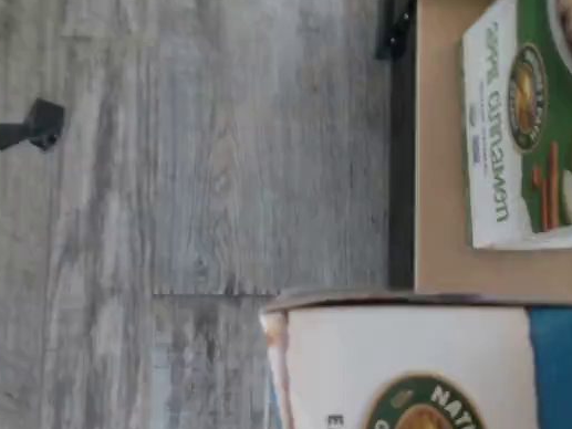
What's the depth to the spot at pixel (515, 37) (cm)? Roughly 32.6 centimeters.
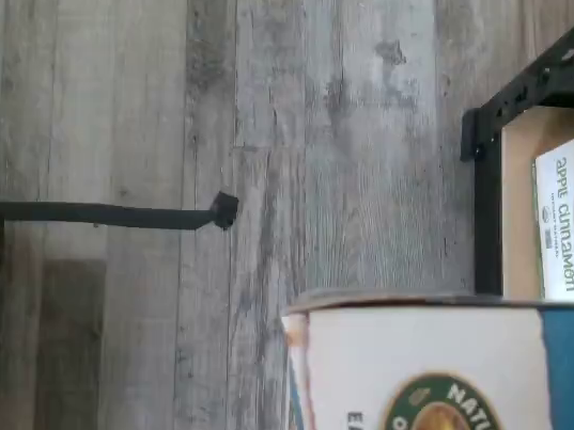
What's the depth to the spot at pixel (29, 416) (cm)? Roughly 56.8 centimeters.
